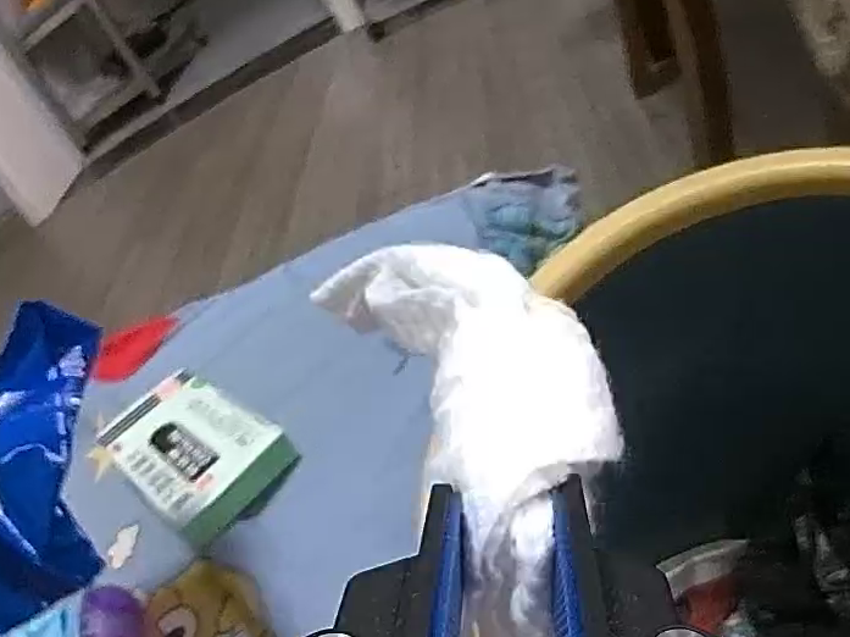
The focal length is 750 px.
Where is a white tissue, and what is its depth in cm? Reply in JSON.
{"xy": [525, 417], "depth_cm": 13.3}
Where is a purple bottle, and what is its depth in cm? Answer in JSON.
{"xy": [112, 615], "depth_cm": 29.6}
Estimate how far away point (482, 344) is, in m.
0.14
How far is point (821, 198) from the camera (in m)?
0.30
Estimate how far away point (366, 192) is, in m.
1.06
